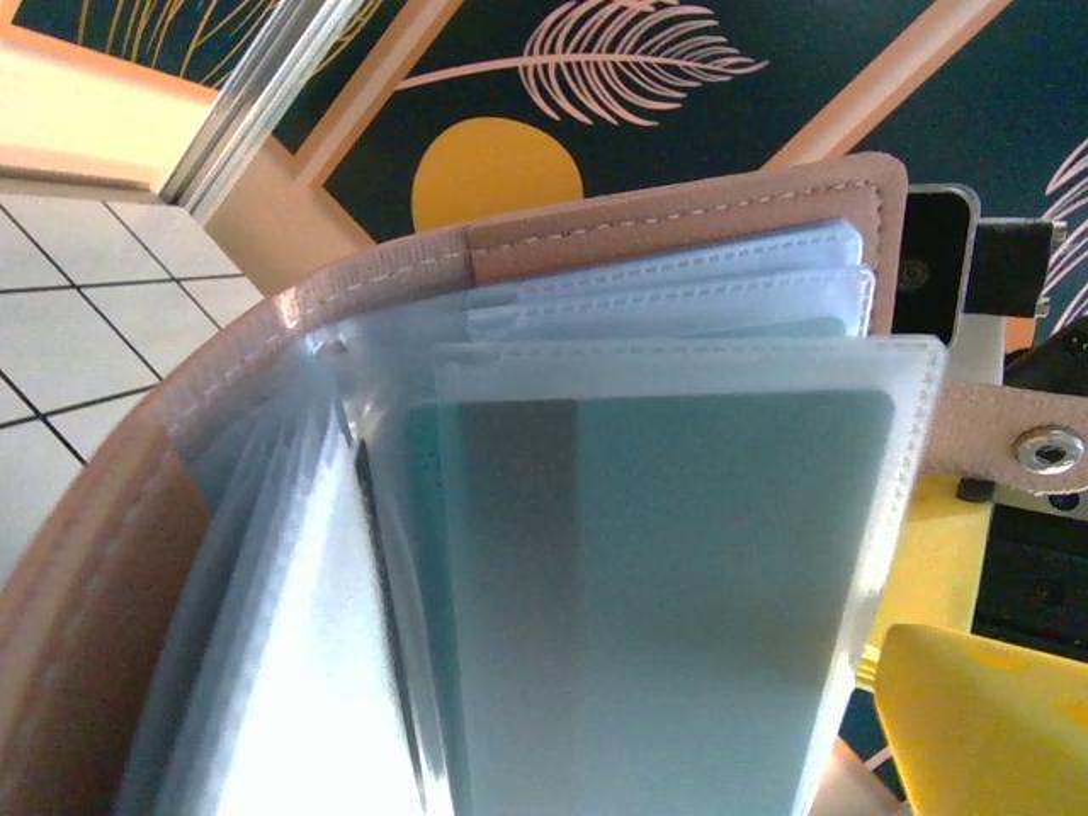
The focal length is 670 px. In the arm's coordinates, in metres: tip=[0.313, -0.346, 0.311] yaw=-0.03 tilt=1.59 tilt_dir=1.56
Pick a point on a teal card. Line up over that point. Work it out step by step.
Teal card: pixel (713, 560)
Where the gripper would land: (550, 656)
Gap right in the image ≈ 0.005 m
Gap up in the image ≈ 0.002 m
Image right, in the arm's axes = (cos(yaw), sin(yaw)) = (cos(-0.03), sin(-0.03)) = (1.000, -0.030)
Image up, in the arm's axes = (-sin(yaw), cos(yaw)) = (0.030, 1.000)
Move = gap right * image right + gap up * image up = 0.005 * (1.000, -0.030) + 0.002 * (0.030, 1.000) = (0.005, 0.002) m
Target = tip + move = (0.313, -0.346) + (0.005, 0.002) = (0.318, -0.344) m
Length of the move = sqrt(0.005^2 + 0.002^2) = 0.005 m
Already lined up (within 0.02 m)? 0.005 < 0.02, so yes
